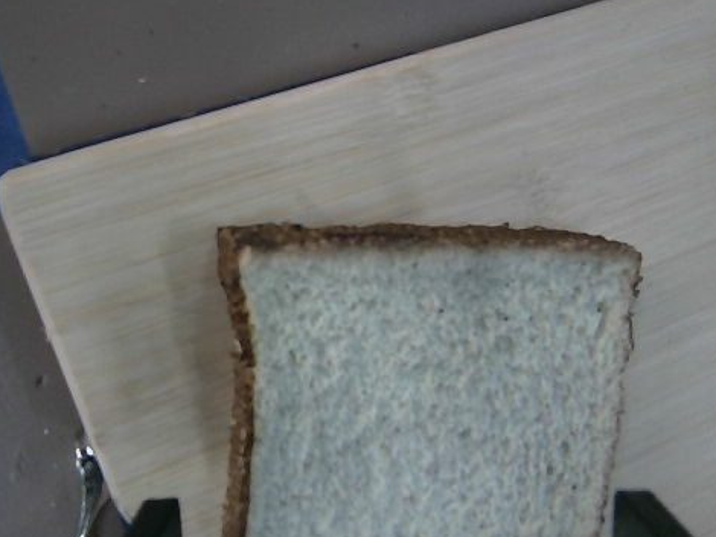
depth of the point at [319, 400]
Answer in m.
0.161 metres or so.

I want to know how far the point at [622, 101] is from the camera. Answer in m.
It's roughly 0.194 metres from the lens.

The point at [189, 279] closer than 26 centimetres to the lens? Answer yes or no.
yes

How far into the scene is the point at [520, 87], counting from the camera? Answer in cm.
Looks like 18.2 centimetres.

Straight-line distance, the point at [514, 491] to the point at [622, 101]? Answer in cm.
~10.8 centimetres

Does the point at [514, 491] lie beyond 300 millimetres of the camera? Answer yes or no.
no

